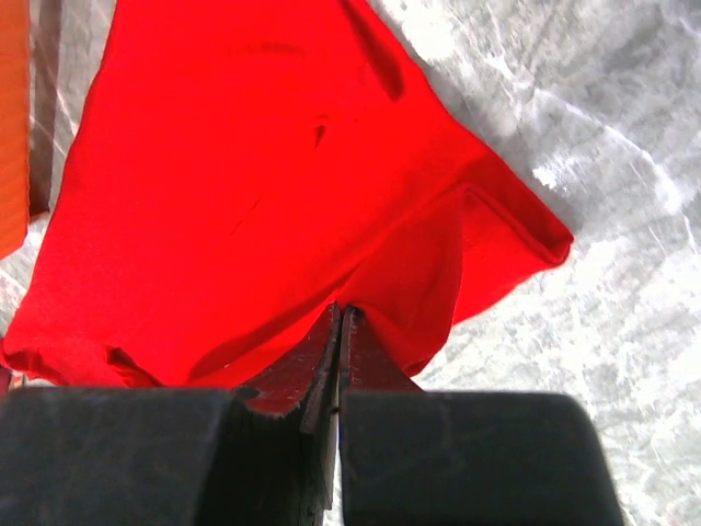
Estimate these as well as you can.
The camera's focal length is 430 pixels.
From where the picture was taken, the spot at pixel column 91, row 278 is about 13in away.
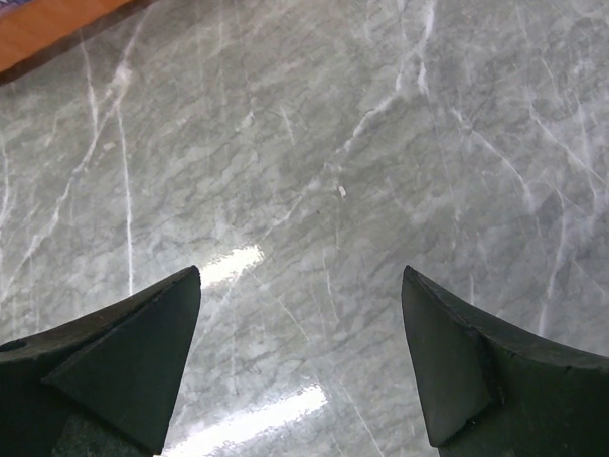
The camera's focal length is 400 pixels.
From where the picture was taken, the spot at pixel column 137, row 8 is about 12in away.
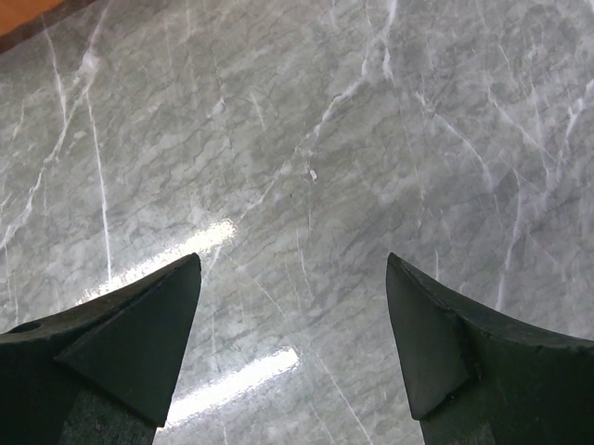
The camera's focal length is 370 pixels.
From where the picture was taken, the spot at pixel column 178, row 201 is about 10in away.
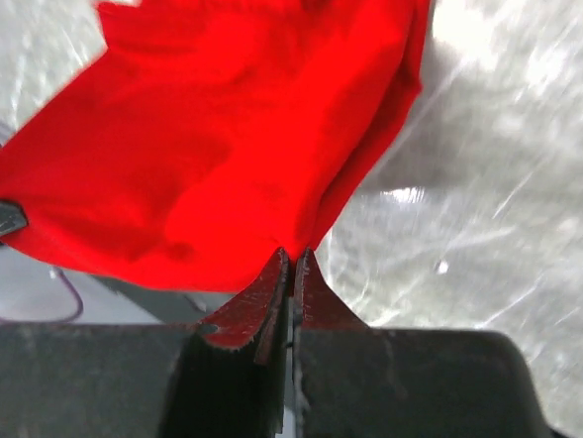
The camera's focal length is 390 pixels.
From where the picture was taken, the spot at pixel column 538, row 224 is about 9in away.
